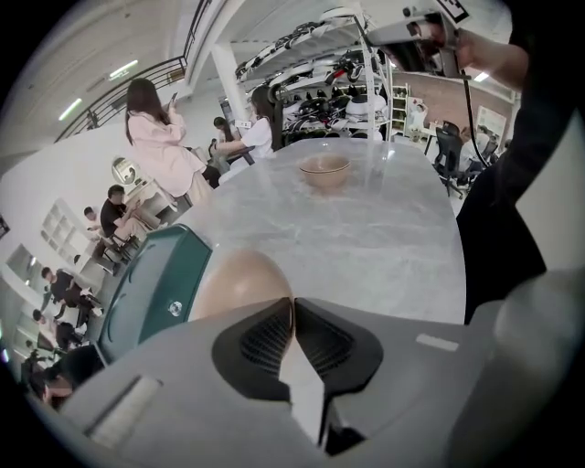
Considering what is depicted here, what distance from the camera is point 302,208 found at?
0.934 ft

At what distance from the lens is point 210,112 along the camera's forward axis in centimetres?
371.2

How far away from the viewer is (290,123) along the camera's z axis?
1.424m

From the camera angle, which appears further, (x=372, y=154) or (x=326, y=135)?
(x=326, y=135)

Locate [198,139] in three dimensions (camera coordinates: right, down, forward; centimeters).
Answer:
(-342.7, -339.4, 396.9)

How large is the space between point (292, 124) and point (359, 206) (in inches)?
64.32

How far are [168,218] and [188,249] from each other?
3.070m

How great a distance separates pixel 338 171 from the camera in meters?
0.268

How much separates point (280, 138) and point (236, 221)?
1.157 meters

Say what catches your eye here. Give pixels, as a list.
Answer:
- green box (151, 284)

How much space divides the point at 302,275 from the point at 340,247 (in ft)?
0.238

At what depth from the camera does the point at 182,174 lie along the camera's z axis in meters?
0.780

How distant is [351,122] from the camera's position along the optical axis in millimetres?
946

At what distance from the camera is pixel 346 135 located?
4.203 ft

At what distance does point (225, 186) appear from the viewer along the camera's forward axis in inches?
18.79

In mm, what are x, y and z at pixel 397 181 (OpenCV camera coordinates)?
(264, -125, 287)

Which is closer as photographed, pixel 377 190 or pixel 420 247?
pixel 420 247

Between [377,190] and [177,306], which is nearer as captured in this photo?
[177,306]
